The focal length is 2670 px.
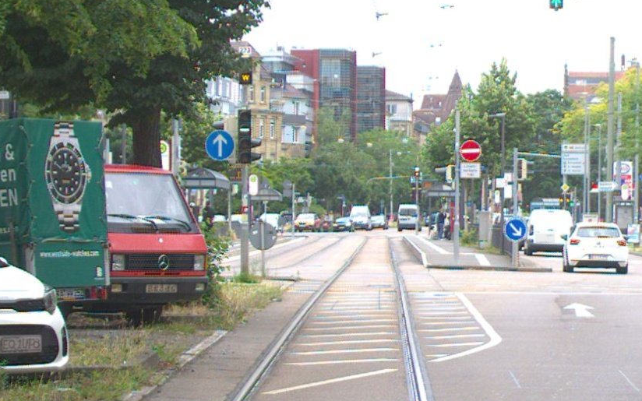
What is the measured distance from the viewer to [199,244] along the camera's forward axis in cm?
3164

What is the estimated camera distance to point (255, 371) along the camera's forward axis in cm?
2495

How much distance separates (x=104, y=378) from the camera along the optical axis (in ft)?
72.4

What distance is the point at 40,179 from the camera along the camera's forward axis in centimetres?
2836

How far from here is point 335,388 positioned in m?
22.8

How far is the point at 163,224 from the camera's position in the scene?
1231 inches

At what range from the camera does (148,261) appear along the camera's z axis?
1221 inches

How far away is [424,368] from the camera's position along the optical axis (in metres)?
25.8
